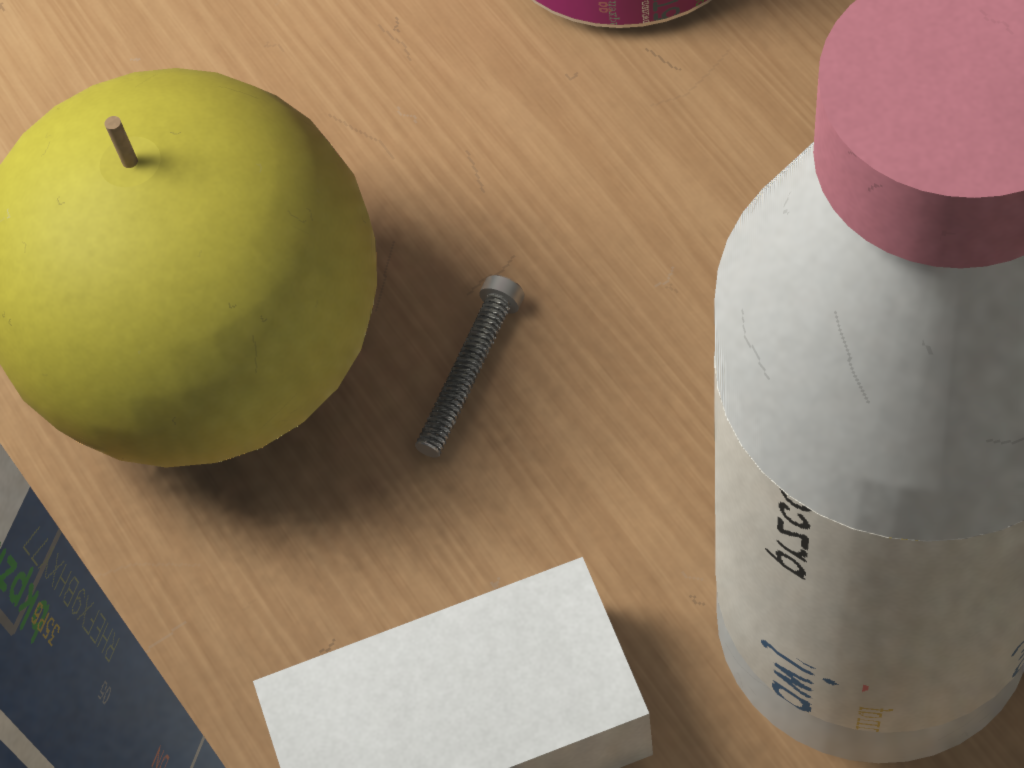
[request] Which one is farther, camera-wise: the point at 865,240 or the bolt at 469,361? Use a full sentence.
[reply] Comparing the bolt at 469,361 and the point at 865,240, the more distant object is the bolt at 469,361.
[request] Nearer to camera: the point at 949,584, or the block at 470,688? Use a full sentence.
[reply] Comparing how far the point at 949,584 and the block at 470,688 are from the camera, the nearer is the point at 949,584.
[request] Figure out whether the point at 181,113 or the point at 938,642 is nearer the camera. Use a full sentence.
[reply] Of the point at 181,113 and the point at 938,642, the one nearer the lens is the point at 938,642.
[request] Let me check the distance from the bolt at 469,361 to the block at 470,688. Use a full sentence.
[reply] The direct distance between the bolt at 469,361 and the block at 470,688 works out to 6.8 centimetres.
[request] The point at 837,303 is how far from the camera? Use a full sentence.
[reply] Seen from the camera, the point at 837,303 lies at a depth of 21.8 centimetres.
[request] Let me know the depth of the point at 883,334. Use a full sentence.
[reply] Measured from the camera, the point at 883,334 is 21.6 centimetres away.
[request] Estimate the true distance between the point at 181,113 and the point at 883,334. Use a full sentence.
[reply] The point at 883,334 lies at a distance from the point at 181,113 of about 14.0 centimetres.
